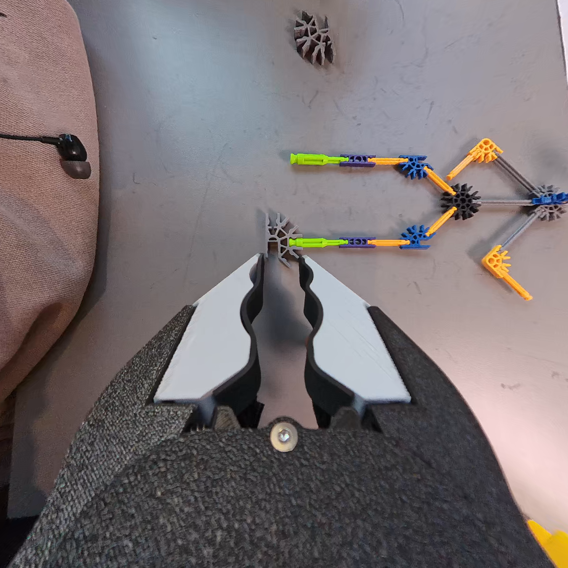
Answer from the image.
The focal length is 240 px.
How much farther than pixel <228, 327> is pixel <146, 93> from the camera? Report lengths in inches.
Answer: 3.0 inches.
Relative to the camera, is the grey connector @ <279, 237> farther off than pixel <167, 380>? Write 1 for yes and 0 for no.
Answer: 1
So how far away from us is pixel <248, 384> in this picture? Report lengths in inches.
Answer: 2.8 inches.
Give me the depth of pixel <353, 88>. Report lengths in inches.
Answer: 6.3 inches.
